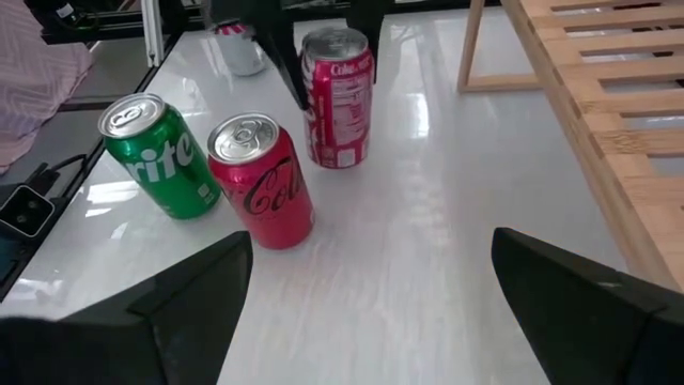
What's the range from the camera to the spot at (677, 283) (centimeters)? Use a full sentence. The spot at (677, 283) sits 11.6 centimeters from the camera.
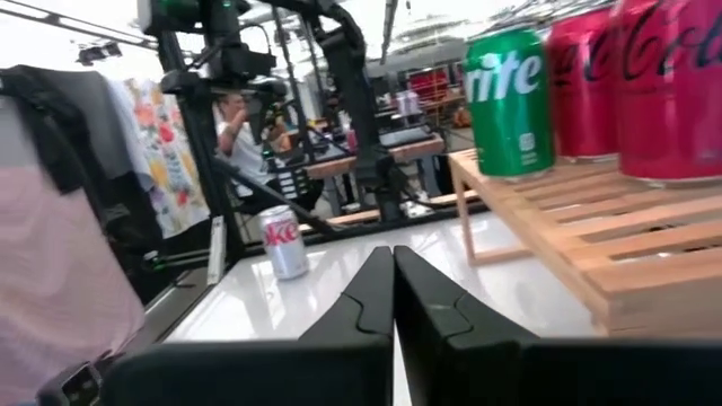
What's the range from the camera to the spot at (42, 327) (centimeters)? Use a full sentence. The spot at (42, 327) sits 206.7 centimeters from the camera.
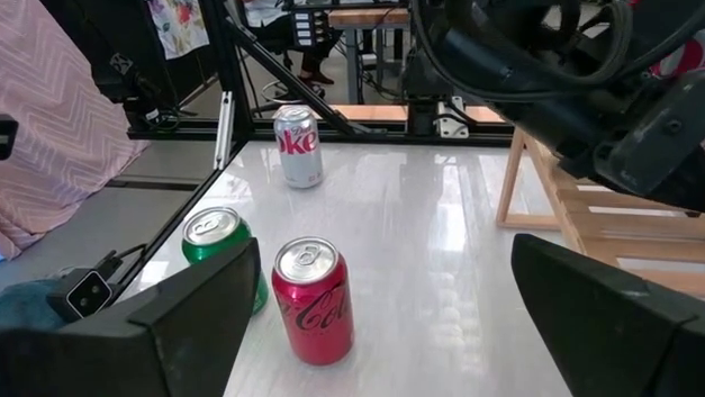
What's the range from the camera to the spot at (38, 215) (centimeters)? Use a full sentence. The spot at (38, 215) sits 206.3 centimeters from the camera.
